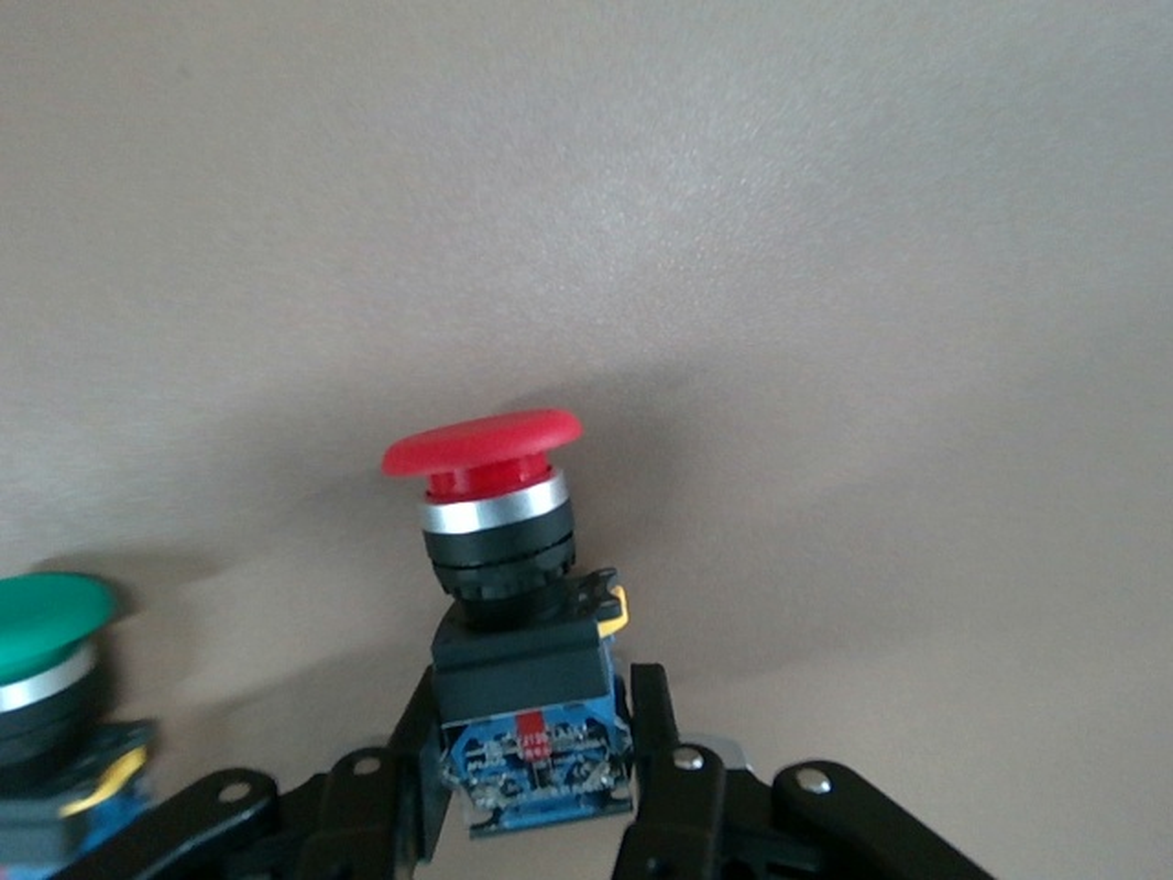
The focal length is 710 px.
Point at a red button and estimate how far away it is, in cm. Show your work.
Pixel: (490, 457)
Endpoints: (394, 476), (570, 440)
Span in pixels = √((570 - 394)² + (476 - 440)²) = 180 px
True span ≈ 3.5 cm
Distance = focal length × true span / span in pixels = 710 × 3.5 / 180 = 13.8 cm
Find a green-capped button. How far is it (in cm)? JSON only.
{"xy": [50, 613], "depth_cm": 15.5}
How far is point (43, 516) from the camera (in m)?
0.17
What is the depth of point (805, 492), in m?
0.17
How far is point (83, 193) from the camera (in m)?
0.15
